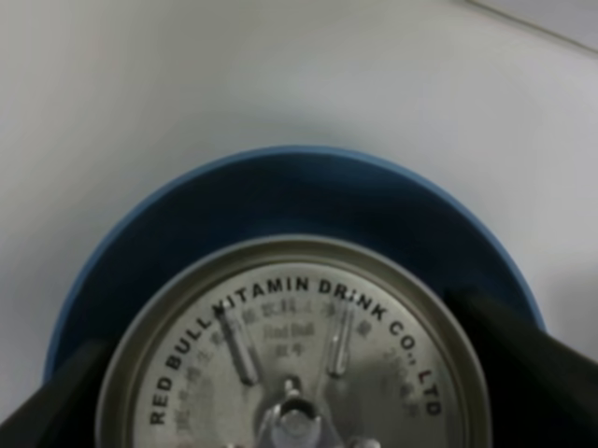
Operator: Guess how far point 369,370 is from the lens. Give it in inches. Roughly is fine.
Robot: 4 inches
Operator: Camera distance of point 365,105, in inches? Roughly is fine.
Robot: 8 inches
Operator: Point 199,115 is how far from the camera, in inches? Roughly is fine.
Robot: 8 inches
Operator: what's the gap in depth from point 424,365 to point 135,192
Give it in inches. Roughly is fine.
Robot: 4 inches
